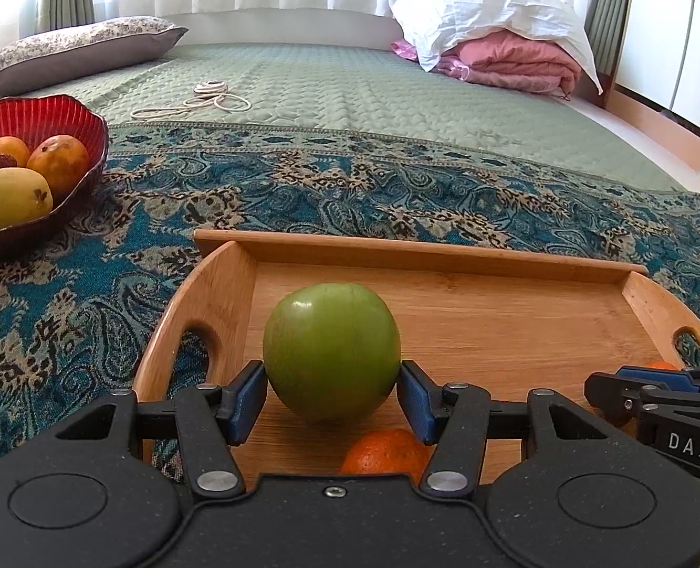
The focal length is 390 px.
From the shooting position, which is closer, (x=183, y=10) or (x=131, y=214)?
(x=131, y=214)

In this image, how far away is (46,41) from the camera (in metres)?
0.695

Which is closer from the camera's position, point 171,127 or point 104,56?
point 171,127

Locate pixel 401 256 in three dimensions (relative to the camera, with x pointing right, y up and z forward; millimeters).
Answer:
(34, 18, 255)

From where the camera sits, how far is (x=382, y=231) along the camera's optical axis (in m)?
0.301

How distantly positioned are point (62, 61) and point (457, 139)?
1055 millimetres

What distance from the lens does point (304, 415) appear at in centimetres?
13.7

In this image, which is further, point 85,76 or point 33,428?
point 85,76

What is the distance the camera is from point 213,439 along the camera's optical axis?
7.4cm

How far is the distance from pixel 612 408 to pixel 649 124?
1.499 metres

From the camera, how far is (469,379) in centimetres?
19.8

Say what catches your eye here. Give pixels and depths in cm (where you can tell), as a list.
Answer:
- yellow mango (1,200): 20.6 cm
- coiled cord (203,100)
- green apple (332,352): 12.6 cm
- red bowl (74,116): 30.6 cm
- pillow (80,50): 74.7 cm

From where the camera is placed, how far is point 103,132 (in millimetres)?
298

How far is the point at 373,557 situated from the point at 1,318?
0.270 metres

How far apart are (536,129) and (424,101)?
0.810 feet

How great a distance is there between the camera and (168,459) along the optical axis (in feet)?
0.461

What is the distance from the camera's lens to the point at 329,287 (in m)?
0.141

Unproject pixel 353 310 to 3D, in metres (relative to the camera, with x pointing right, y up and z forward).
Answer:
(0.001, -0.009, 0.132)
